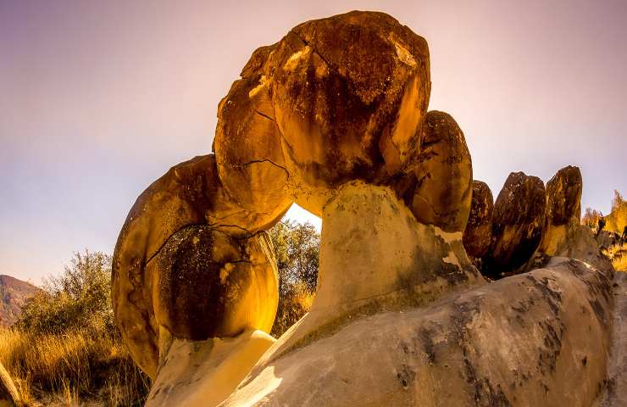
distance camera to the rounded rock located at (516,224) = 4.58 m
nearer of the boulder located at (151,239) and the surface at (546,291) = The surface at (546,291)
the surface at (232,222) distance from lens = 3.32 m
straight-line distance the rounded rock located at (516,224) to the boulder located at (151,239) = 3.16 m
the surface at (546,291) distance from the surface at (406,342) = 0.64 m
